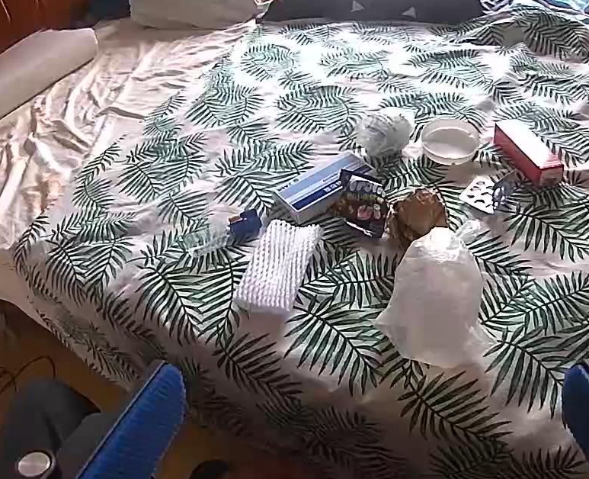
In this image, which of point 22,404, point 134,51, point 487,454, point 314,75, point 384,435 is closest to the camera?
point 487,454

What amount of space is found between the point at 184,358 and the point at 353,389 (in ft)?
0.720

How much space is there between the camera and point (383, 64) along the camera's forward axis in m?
0.922

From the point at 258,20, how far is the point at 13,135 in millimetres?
752

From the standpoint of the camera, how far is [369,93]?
0.831 metres

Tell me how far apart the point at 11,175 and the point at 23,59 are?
1.893 feet

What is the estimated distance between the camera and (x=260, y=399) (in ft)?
1.639

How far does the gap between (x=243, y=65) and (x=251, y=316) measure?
0.691 meters

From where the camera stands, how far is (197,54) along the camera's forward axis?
46.09 inches

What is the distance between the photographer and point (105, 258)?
625mm

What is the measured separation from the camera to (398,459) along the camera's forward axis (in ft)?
1.473

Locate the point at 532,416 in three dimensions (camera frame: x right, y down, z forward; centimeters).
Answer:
(21.5, 16.6, 37.2)

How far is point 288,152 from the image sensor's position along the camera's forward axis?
2.400 ft

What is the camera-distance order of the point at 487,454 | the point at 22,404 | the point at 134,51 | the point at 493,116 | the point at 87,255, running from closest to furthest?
the point at 487,454 < the point at 22,404 < the point at 87,255 < the point at 493,116 < the point at 134,51

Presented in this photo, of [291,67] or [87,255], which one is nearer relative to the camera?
[87,255]

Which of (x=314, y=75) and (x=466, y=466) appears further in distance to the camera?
(x=314, y=75)

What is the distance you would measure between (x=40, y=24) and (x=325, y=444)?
1.740 meters

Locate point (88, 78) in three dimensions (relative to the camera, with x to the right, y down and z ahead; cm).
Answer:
(-60.5, -45.2, 120.7)

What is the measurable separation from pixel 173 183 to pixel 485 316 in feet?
1.667

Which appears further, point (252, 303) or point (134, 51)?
point (134, 51)

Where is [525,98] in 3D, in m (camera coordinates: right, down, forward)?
(0.413, -0.261, 0.753)

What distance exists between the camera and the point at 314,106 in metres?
0.832

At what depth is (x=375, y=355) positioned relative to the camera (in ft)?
1.471
